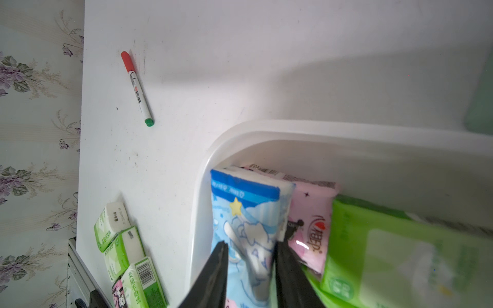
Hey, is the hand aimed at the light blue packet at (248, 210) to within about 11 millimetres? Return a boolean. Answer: False
